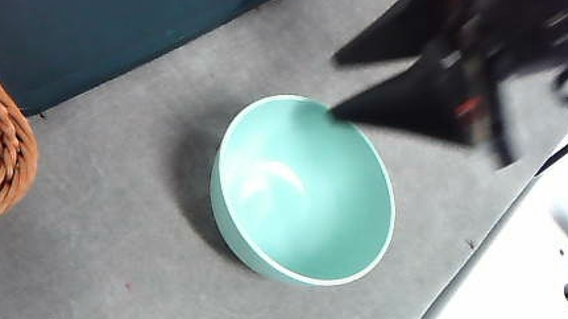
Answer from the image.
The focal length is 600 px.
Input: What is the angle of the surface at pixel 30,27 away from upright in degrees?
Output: ~89 deg
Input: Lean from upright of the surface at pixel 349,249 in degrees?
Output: ~24 deg
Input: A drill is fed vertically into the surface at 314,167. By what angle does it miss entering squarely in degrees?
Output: ~57 deg
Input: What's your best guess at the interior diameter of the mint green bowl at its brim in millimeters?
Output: ~115 mm
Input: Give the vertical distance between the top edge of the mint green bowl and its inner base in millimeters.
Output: ~56 mm
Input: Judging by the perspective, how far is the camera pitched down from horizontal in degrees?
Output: ~51 deg
